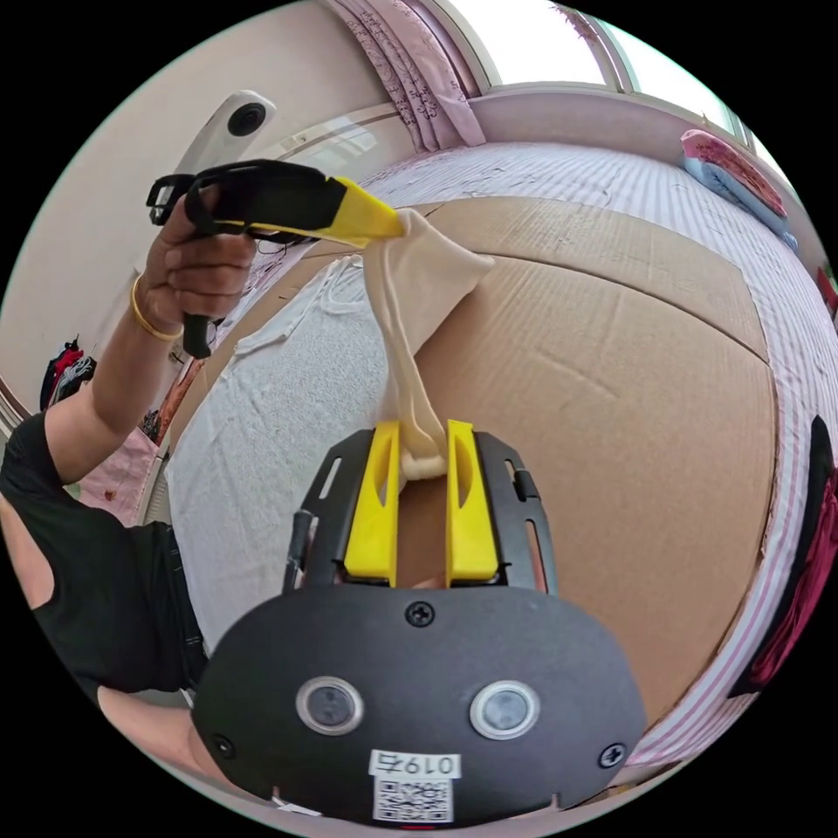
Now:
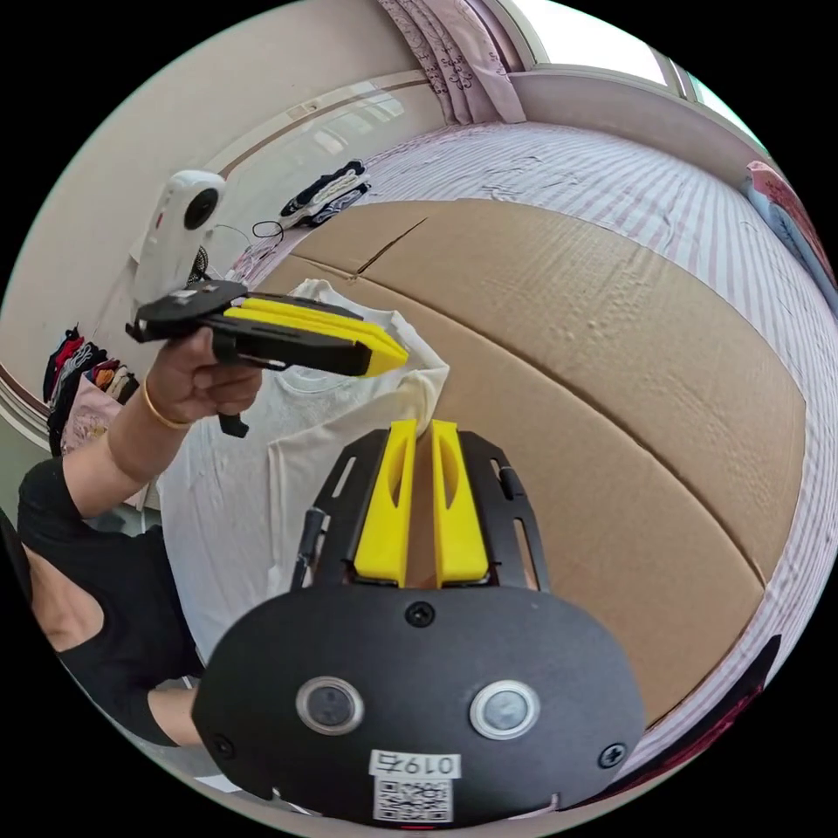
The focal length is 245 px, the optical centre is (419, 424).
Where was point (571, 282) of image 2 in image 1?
[538, 230]
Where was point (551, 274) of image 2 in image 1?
[524, 228]
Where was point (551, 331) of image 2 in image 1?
[532, 250]
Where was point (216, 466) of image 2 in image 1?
[251, 404]
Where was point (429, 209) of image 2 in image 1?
[426, 211]
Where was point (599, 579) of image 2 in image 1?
[621, 348]
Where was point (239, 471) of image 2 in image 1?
[286, 389]
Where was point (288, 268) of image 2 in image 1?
[302, 268]
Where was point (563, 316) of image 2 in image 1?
[538, 244]
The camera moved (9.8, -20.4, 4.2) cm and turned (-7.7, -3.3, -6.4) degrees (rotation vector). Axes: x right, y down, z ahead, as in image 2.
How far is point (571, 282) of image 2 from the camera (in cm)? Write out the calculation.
Same point in image 1: (538, 230)
Lens distortion: too large to triangulate
Depth ≈ 23.4 cm
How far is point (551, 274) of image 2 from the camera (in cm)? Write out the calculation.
Same point in image 1: (524, 228)
Lens distortion: too large to triangulate
Depth ≈ 24.8 cm
